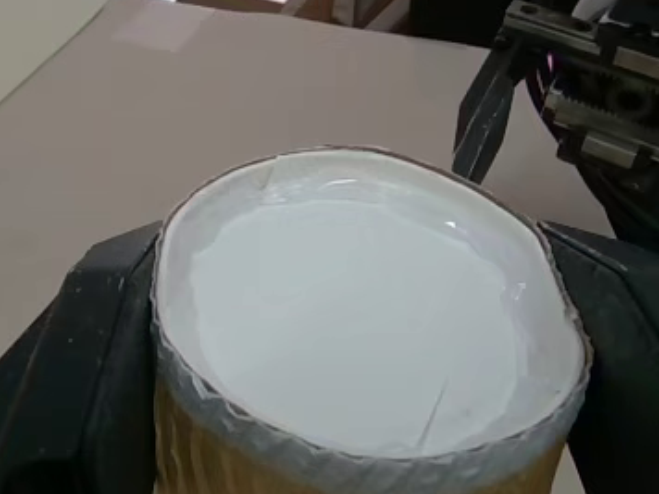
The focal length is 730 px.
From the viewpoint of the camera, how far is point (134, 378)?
0.232 ft

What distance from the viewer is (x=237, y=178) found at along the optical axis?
0.099m

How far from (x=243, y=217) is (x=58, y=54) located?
0.480 m

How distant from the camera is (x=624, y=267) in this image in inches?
3.13

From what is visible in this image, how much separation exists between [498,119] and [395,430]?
191mm

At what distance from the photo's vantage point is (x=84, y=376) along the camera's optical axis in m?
0.064

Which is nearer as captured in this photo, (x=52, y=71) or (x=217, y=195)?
(x=217, y=195)

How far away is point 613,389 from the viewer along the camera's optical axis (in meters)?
0.075

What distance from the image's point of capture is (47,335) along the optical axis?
0.226 feet

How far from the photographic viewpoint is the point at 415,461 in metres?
0.069

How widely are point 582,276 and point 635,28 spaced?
18.3cm

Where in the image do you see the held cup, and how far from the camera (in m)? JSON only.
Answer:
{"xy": [361, 367], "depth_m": 0.078}

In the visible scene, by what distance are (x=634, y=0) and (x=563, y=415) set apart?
0.663ft

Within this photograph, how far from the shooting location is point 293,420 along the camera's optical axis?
71 millimetres

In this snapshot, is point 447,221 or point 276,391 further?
point 447,221

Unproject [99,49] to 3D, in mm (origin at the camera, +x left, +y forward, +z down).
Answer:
(174, 534, -150)

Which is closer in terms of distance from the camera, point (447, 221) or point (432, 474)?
point (432, 474)

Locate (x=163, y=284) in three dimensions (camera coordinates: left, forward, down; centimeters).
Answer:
(1.9, 8.1, 0.4)
